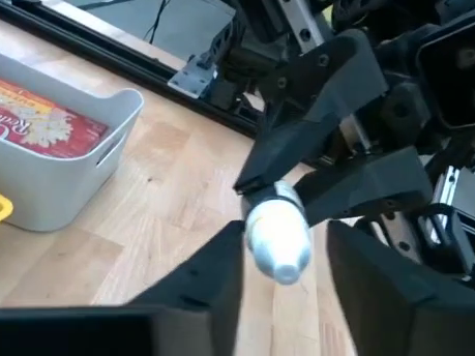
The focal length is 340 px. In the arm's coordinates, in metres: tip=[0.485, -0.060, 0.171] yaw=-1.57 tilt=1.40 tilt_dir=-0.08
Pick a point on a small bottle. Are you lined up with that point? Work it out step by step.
Small bottle: pixel (272, 207)
Going straight down, the gripper lands at: (284, 232)
Gap right in the picture ≈ -0.012 m
Gap up in the picture ≈ -0.010 m (measured parallel to the ground, though from here the point appears above the landing spot)
Picture right, in the arm's axes = (cos(yaw), sin(yaw)) = (cos(-1.57), sin(-1.57)) = (0.001, -1.000)
Picture up, in the arm's axes = (-sin(yaw), cos(yaw)) = (1.000, 0.001)
Move = gap right × picture right + gap up × picture up = -0.012 × (0.001, -1.000) + (-0.010) × (1.000, 0.001) = (-0.010, 0.012) m
New position = tip + move = (0.485, -0.060) + (-0.010, 0.012) = (0.475, -0.048) m
Length of the move = √((-0.010)² + 0.012²) = 0.016 m
Lined up (within 0.02 m)? 0.016 < 0.02, so yes
